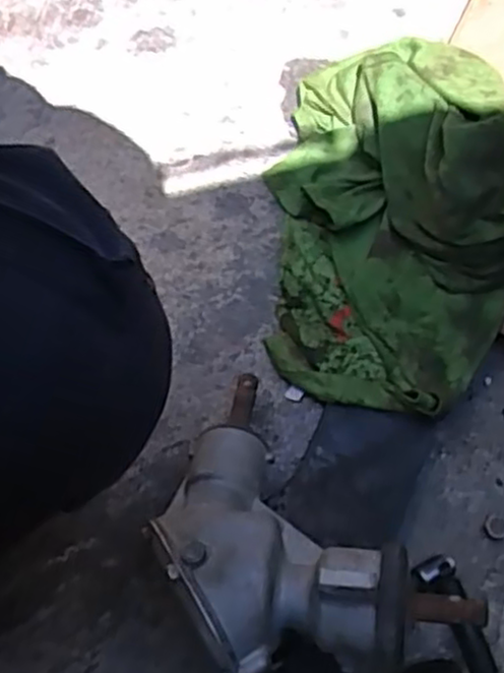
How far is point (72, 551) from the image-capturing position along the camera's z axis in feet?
1.78

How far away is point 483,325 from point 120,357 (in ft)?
1.24

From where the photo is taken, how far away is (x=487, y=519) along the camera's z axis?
536 mm

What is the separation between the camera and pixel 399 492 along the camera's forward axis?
0.52 m

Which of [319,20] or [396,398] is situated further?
[319,20]

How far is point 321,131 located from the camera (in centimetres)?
66.2

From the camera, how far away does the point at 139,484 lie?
561 millimetres

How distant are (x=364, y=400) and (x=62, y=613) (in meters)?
0.26

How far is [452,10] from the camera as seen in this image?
2.409 feet

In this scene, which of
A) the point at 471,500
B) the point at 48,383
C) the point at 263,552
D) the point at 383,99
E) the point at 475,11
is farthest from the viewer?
the point at 475,11

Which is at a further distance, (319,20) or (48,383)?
(319,20)

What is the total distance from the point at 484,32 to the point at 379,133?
186 millimetres

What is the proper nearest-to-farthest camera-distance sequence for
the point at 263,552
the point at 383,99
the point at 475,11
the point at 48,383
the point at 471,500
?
the point at 48,383
the point at 263,552
the point at 471,500
the point at 383,99
the point at 475,11

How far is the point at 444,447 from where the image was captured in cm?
56.6

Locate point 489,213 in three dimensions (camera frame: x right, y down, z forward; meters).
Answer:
(0.178, -0.091, 0.554)

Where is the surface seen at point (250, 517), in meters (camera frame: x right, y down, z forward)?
(0.000, 0.106, 0.434)

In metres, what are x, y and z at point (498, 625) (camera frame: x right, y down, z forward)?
(0.174, 0.204, 0.517)

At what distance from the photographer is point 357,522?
20.17 inches

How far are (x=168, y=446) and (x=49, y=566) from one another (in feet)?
0.39

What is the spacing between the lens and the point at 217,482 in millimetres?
470

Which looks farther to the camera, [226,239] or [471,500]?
[226,239]

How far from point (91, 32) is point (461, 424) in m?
0.51

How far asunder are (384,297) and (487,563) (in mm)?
215
